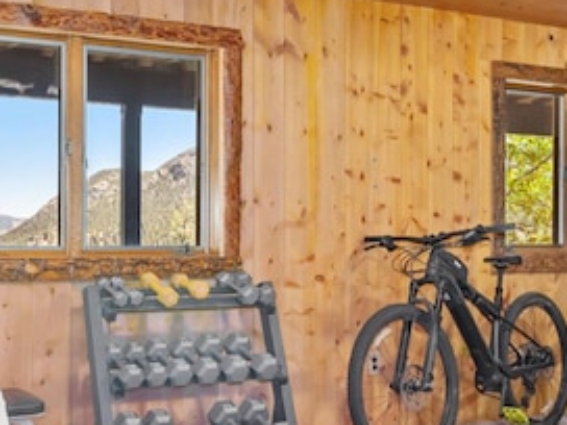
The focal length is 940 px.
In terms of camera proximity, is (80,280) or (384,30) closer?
(80,280)

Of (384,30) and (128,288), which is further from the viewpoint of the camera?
(384,30)

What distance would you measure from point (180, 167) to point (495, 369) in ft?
5.92

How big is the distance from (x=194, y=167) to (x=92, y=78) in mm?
618

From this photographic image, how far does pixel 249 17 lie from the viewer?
4.33 meters

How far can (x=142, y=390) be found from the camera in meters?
3.88

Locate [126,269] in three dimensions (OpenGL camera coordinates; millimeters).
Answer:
(-677, -247, -3978)

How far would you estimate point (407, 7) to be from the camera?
479cm

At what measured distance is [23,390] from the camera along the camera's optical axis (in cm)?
364

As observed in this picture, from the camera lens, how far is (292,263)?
14.4 ft

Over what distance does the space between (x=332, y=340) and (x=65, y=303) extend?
1.34m

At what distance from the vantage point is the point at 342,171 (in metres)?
4.57

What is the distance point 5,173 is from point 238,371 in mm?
1364

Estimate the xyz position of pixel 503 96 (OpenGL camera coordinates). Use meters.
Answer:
(1.17, 0.62, -5.12)

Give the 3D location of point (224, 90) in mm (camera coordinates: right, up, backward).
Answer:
(-272, 548, -4243)

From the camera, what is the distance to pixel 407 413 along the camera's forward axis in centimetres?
462

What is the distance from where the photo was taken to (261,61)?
14.3ft

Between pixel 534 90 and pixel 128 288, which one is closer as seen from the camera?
pixel 128 288

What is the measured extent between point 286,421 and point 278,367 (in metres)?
0.22

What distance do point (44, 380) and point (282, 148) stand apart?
1.52m

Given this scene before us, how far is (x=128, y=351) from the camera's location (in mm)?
3625
